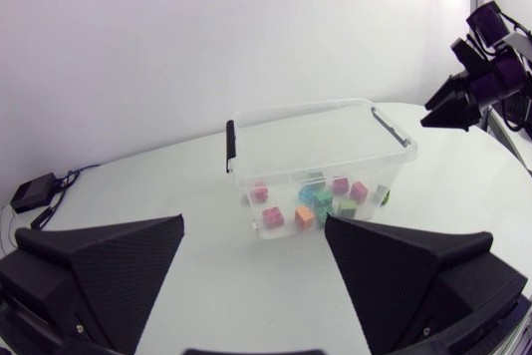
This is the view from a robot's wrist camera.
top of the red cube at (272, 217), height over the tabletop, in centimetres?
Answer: 9.1cm
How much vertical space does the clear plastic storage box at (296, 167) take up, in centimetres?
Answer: 17.7cm
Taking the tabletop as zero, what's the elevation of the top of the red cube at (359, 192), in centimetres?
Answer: 11.6cm
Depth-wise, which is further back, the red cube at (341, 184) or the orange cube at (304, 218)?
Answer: the orange cube
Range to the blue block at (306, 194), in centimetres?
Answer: 30.9cm
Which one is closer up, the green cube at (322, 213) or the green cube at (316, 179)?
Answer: the green cube at (316, 179)
